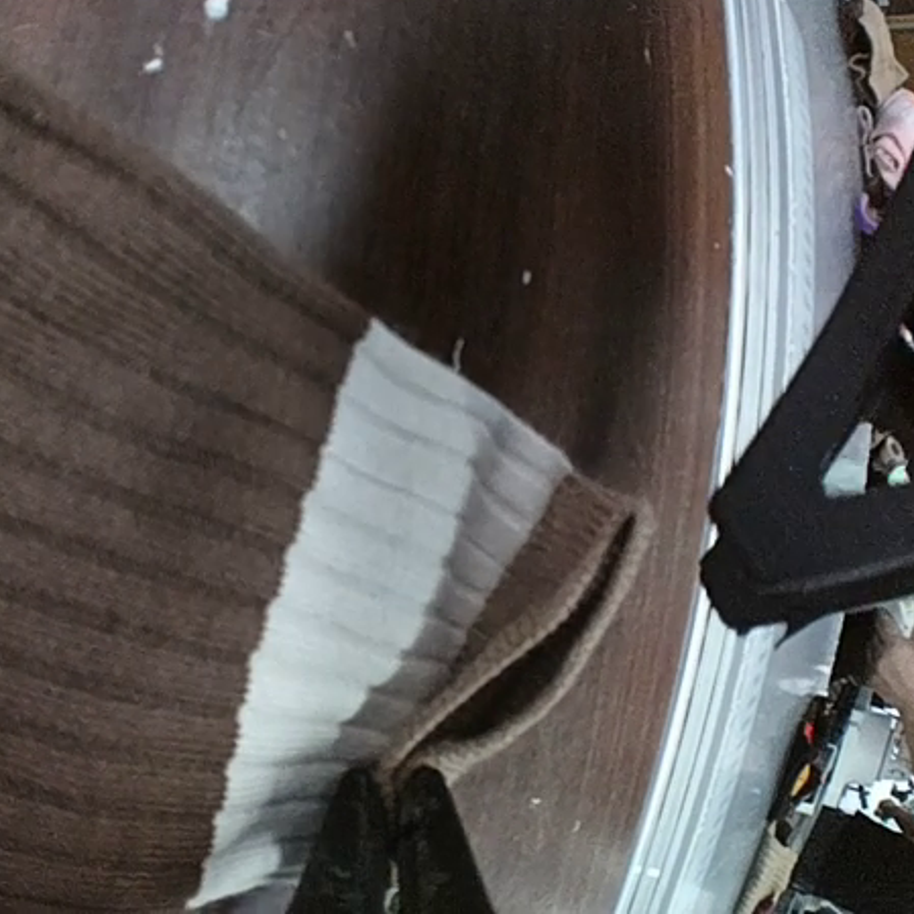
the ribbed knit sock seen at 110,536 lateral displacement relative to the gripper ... 29 millimetres to the left.
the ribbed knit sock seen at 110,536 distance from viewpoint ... 66 millimetres.
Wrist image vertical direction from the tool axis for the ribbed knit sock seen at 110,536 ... Up.
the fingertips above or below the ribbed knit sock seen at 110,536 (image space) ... Below.
